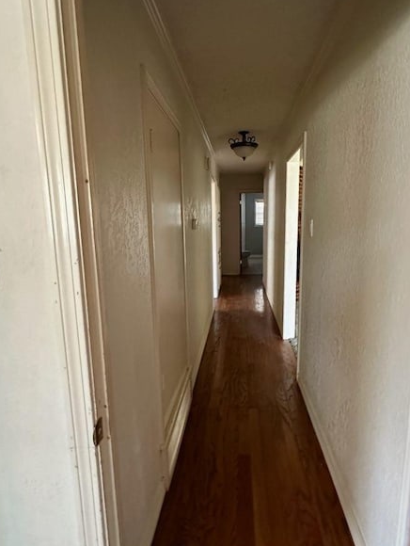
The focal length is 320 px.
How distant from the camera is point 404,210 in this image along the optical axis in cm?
95

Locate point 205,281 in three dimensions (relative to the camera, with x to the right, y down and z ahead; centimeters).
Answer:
(2, 10, 380)

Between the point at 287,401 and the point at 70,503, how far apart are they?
1.93m

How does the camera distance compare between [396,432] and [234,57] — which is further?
[234,57]

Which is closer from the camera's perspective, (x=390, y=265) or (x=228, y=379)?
(x=390, y=265)

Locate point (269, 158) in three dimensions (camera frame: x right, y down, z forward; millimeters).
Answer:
(1058, -1842, 5104)

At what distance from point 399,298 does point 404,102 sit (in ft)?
2.02

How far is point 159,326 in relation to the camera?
1659 millimetres

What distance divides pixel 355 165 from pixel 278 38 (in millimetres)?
946

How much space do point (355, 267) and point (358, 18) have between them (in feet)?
3.52

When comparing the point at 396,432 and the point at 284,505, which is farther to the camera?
the point at 284,505

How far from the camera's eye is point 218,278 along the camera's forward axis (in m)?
5.97

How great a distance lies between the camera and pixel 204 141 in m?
3.81

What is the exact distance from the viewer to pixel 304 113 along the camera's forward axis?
97.7 inches

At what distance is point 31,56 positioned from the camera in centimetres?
66

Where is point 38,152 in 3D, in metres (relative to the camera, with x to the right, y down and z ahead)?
(-0.34, -0.25, 0.70)

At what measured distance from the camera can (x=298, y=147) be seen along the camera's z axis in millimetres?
2774

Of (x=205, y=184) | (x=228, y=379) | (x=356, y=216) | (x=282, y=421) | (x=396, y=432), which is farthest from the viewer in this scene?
(x=205, y=184)

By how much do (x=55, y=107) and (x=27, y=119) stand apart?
67mm

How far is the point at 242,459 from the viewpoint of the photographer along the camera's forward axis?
1.88 m

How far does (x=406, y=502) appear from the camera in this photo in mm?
844

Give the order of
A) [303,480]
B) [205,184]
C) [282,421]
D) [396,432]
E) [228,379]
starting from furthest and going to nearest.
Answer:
[205,184]
[228,379]
[282,421]
[303,480]
[396,432]

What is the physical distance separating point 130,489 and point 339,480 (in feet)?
3.40
